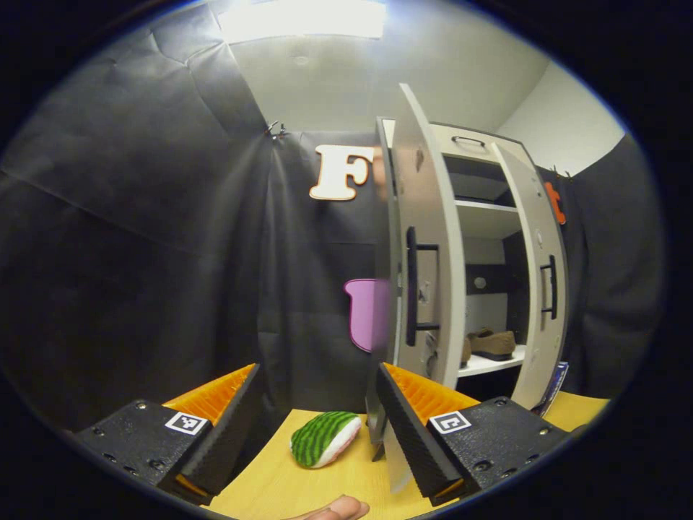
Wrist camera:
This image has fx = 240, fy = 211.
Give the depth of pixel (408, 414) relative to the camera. Its depth is about 3.1 in.
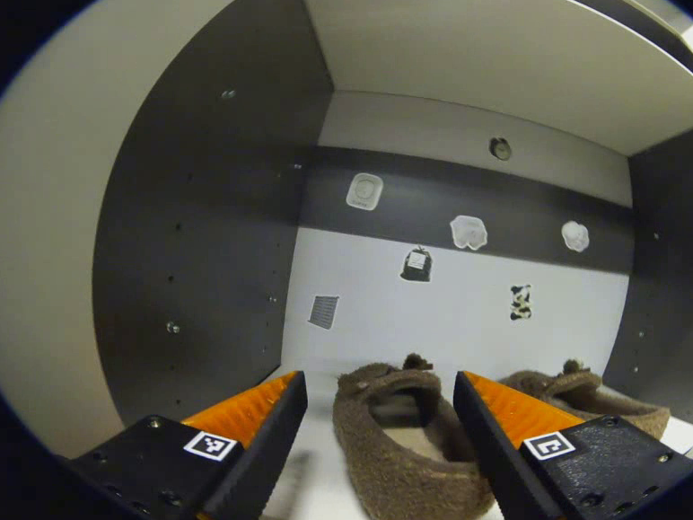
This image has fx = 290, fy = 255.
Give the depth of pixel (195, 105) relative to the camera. Its depth is about 4.3 in.
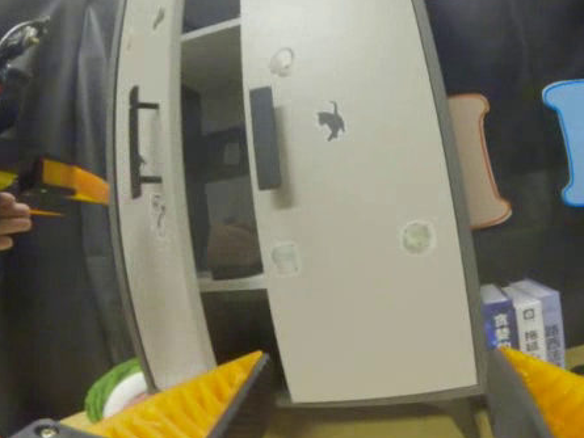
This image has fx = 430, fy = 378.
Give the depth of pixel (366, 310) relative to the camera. Its depth is about 19.8 in.
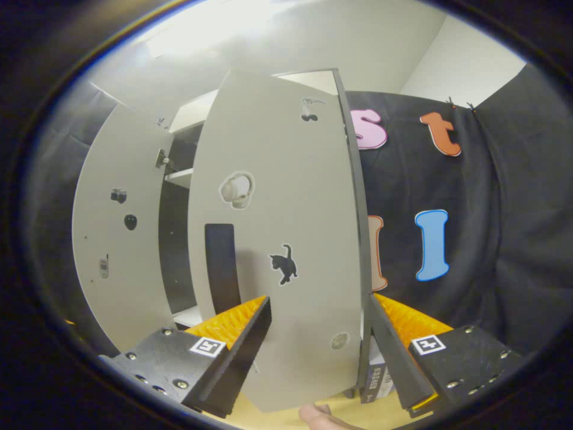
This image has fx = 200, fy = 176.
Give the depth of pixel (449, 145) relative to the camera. Its depth is about 21.5 in.
